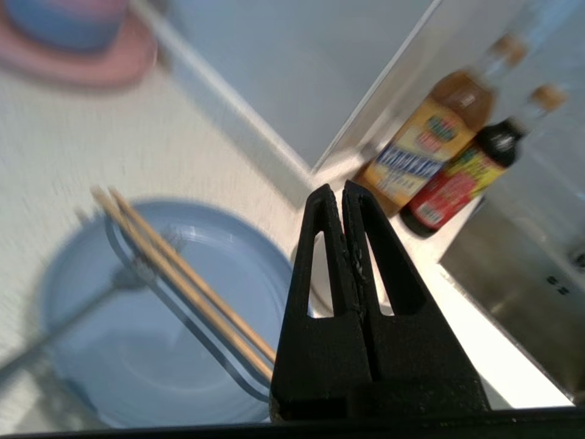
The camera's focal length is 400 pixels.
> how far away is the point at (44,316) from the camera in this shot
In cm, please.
Maybe 28.4 cm.
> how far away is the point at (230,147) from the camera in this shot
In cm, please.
Maybe 52.3 cm.
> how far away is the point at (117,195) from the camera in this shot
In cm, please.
Maybe 38.5 cm.
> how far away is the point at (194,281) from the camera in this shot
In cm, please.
Maybe 35.8 cm.
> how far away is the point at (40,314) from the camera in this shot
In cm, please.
Maybe 28.7 cm.
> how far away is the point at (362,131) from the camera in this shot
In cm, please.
Maybe 51.8 cm.
